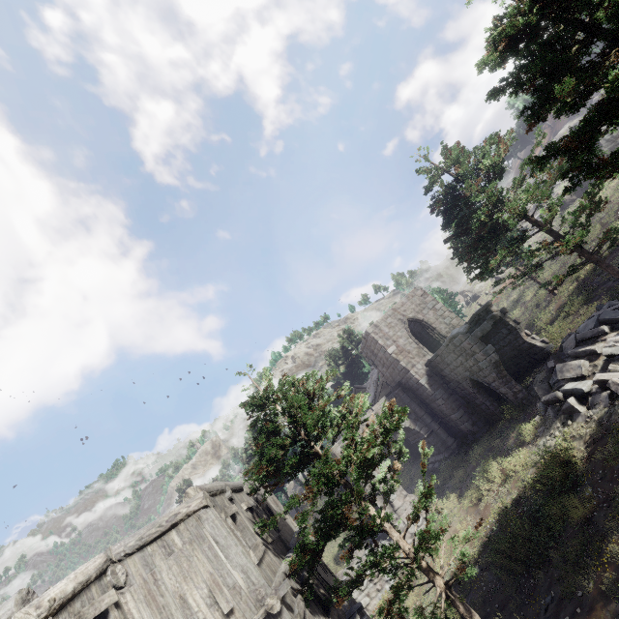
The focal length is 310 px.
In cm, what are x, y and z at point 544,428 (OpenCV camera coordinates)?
(993, 506, 1310)

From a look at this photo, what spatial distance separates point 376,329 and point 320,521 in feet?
48.9

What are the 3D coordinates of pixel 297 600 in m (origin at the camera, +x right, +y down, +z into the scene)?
(-0.30, 7.14, 7.60)

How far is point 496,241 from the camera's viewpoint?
1515 cm

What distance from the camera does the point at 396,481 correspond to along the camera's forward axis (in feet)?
33.6

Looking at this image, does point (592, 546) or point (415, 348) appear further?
point (415, 348)

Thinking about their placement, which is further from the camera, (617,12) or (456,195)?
(456,195)

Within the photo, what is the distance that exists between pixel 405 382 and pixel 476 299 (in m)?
53.2

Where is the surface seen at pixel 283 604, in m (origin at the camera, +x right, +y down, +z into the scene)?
(-0.57, 6.51, 6.82)

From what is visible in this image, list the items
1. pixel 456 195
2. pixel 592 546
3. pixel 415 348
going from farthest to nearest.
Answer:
pixel 415 348 > pixel 456 195 > pixel 592 546

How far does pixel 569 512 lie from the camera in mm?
8883

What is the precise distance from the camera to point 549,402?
13.2 metres

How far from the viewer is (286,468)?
9.48m

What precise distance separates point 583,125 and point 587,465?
9431 millimetres

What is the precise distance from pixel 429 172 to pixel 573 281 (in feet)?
44.8

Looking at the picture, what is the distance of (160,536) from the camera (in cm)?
724

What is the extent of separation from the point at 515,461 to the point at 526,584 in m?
5.00

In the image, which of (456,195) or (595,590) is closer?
(595,590)

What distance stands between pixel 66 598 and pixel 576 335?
17737 mm

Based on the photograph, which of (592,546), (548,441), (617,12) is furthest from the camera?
(548,441)

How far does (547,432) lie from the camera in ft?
41.3

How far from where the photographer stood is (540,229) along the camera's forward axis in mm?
14086

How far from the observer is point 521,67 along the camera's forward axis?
21.8ft
